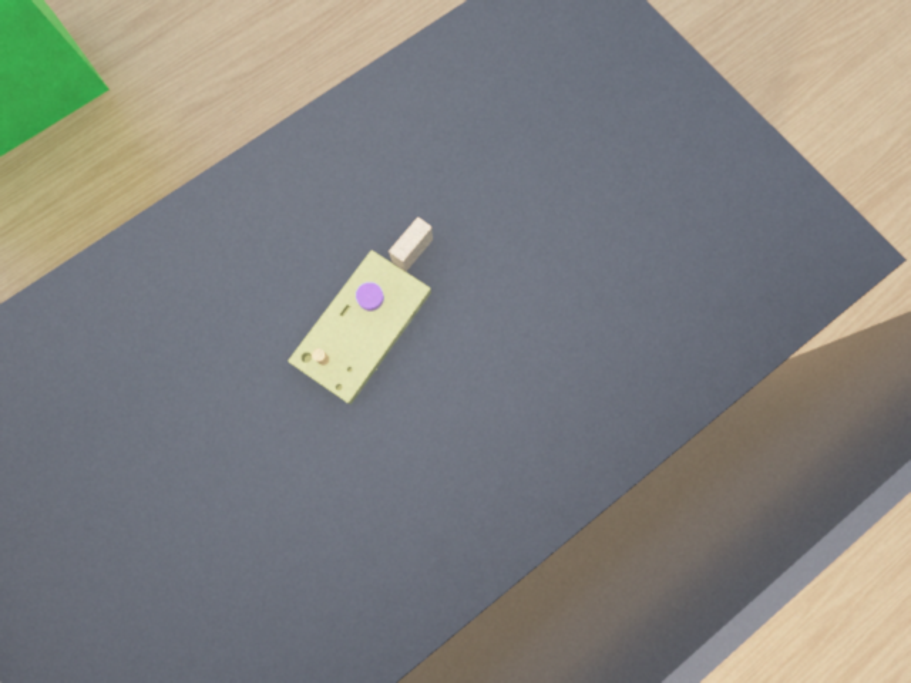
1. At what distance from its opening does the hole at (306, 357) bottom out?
around 2 centimeters
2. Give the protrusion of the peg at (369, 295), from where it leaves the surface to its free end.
around 2 centimeters
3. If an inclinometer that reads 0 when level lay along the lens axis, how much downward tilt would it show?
around 77 deg
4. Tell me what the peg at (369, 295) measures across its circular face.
around 4 centimeters
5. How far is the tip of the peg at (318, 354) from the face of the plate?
around 3 centimeters
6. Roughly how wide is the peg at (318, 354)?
around 2 centimeters
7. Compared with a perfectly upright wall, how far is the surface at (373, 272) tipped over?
around 90 deg
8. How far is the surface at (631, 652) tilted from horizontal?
around 90 deg
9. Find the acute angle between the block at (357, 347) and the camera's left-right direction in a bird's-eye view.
around 56 deg
